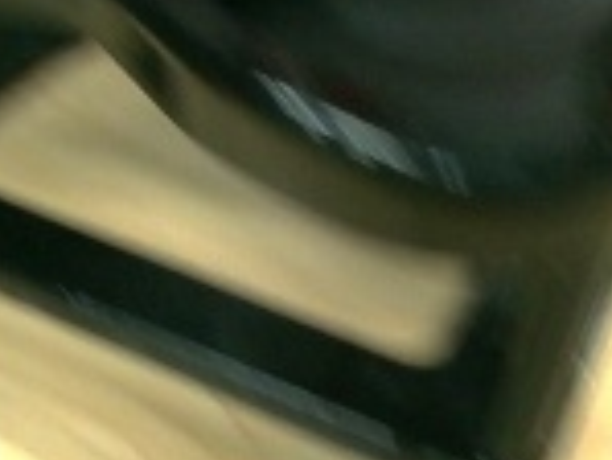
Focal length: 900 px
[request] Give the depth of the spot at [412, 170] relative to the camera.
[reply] Approx. 15.1 cm
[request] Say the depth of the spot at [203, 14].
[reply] Approx. 16.7 cm
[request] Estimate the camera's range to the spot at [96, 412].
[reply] Approx. 23.0 cm
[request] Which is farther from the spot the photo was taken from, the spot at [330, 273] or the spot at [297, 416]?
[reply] The spot at [330, 273]
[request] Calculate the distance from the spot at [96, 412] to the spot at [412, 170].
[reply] Approx. 12.1 cm
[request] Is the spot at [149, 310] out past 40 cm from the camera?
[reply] No
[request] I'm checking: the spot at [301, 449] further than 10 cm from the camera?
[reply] Yes
